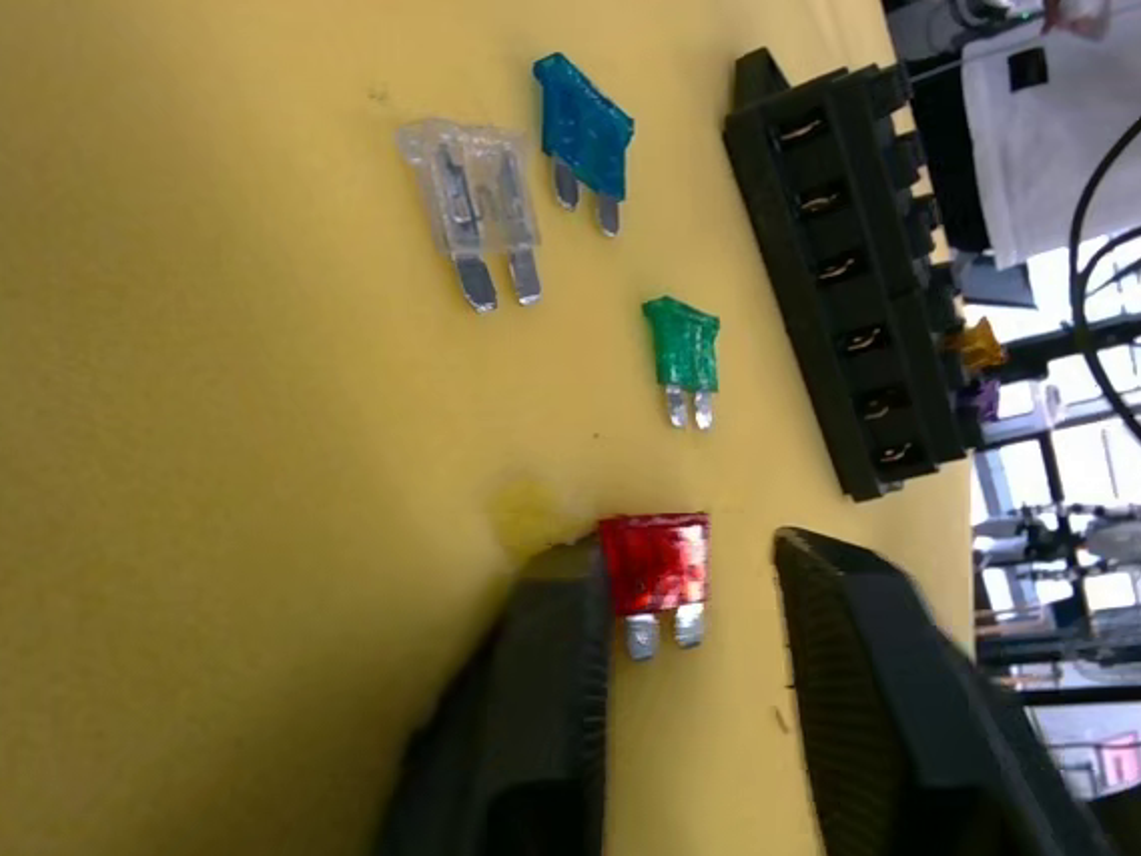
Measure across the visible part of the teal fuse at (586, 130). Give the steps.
Actual size ≈ 2.2 cm
Endpoints: (578, 66), (598, 225)
Size in the image = sqrt((598 - 578)^2 + (225 - 66)^2) = 160 px
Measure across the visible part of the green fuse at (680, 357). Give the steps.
Actual size ≈ 2.0 cm
Endpoints: (680, 301), (680, 428)
Size in the image = 428 - 301 = 127 px
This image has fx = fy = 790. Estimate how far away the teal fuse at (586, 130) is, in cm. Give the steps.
Distance = focal length * actual size / size in the image = 790 * 2.2 / 160 = 10.9 cm
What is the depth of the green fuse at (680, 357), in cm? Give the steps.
Distance = focal length * actual size / size in the image = 790 * 2.0 / 127 = 12.4 cm
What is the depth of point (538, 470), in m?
0.094
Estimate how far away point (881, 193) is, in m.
0.164
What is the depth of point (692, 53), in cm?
16.2
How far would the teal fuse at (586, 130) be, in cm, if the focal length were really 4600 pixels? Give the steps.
Distance = focal length * actual size / size in the image = 4600 * 2.2 / 160 = 63.2 cm
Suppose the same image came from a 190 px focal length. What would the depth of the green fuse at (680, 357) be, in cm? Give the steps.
Distance = focal length * actual size / size in the image = 190 * 2.0 / 127 = 3.0 cm
